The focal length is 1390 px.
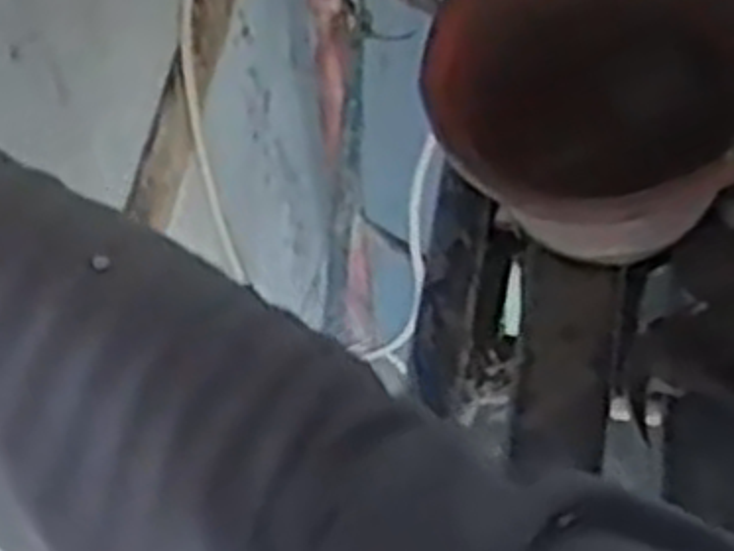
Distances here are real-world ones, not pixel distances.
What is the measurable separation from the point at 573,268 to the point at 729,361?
12.8cm

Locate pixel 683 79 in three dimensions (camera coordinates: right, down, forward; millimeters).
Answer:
(225, -139, 982)

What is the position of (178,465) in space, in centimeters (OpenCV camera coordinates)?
(-4.6, 4.6, 34.0)

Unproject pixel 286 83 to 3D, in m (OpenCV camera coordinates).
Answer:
(-0.088, -0.211, 1.531)

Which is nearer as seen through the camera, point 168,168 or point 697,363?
point 697,363

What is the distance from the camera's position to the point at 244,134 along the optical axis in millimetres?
1465

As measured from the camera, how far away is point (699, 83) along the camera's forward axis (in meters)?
0.987

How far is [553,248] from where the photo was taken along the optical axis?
999mm

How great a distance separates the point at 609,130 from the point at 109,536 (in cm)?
68.9

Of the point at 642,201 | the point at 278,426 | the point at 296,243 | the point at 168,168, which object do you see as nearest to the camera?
the point at 278,426

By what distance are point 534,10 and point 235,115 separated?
57.6 cm

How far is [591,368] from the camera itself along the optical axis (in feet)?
3.168

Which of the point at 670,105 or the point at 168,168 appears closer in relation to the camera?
the point at 670,105

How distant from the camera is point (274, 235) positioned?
162.4 cm

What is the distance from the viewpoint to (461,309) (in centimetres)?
99.0

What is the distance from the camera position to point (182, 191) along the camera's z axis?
48.34 inches

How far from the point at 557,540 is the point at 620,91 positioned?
27.55 inches

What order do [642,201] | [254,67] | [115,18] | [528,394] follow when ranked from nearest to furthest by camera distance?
[642,201] < [528,394] < [115,18] < [254,67]

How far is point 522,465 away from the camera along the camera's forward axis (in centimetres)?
94.9

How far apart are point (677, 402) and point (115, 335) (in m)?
0.646

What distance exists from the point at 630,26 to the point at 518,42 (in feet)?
0.325

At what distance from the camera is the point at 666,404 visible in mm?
934

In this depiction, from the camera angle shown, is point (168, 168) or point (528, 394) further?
point (168, 168)
